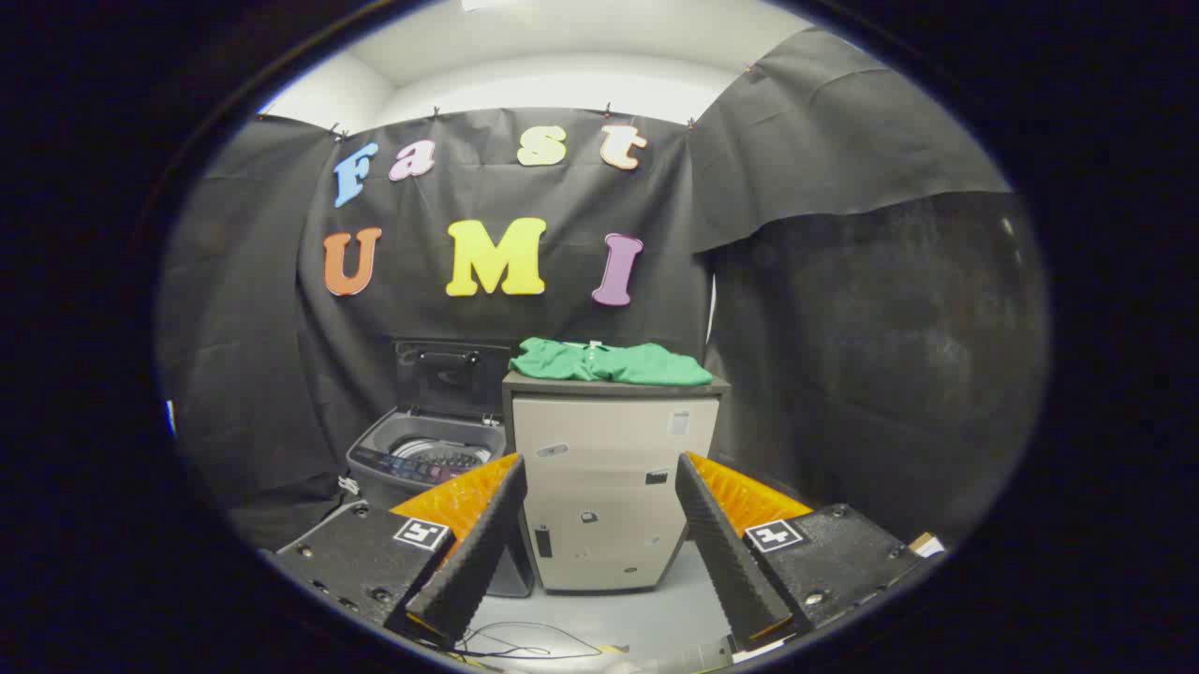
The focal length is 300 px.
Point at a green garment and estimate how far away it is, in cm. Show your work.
Pixel: (643, 363)
Opposite edges: (515, 357), (700, 366)
Span in the image = √((700 − 515)² + (366 − 357)²) = 185 px
Physical span ≈ 33.6 cm
Distance from the camera = focal length × physical span / span in the image = 300 × 33.6 / 185 = 54.5 cm
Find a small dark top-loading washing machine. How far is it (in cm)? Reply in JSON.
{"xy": [435, 438], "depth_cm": 70.8}
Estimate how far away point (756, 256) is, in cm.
77.2
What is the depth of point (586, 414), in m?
0.483
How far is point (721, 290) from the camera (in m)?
0.969
